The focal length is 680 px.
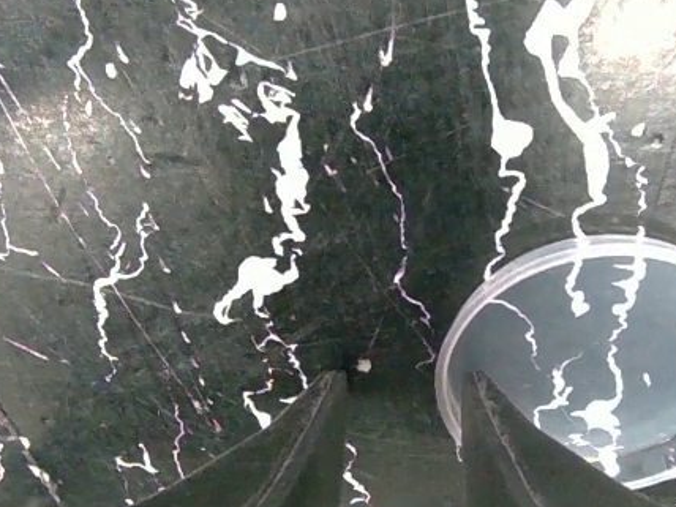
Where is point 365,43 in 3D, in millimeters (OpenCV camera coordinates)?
(5, -34, 113)

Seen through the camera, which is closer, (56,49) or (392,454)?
(56,49)

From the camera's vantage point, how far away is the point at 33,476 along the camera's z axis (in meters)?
0.186

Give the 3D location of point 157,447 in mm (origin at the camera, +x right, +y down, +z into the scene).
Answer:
(-45, 49, 173)

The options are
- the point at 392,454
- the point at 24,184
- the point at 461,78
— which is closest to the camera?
the point at 461,78

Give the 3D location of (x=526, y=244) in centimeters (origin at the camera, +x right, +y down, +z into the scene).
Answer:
(3.6, -0.2, 12.7)

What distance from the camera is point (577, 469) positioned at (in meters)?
0.088

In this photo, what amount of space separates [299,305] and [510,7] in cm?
7.0

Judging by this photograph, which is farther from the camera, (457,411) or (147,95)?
(457,411)

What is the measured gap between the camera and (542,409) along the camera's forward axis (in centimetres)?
14.8

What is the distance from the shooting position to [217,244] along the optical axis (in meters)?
0.138

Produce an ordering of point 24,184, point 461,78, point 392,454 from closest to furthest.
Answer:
point 461,78 < point 24,184 < point 392,454

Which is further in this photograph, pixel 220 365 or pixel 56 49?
pixel 220 365

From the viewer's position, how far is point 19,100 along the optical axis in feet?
0.421

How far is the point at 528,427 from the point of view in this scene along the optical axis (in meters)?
0.106

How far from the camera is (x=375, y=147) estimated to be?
0.400 feet

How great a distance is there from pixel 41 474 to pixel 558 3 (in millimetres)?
169

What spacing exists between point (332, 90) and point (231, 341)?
0.061 m

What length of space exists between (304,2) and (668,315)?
0.090 meters

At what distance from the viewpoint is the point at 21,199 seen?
0.458 feet

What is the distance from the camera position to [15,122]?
0.429 feet

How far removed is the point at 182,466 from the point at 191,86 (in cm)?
10.0

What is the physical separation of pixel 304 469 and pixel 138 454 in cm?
9.7
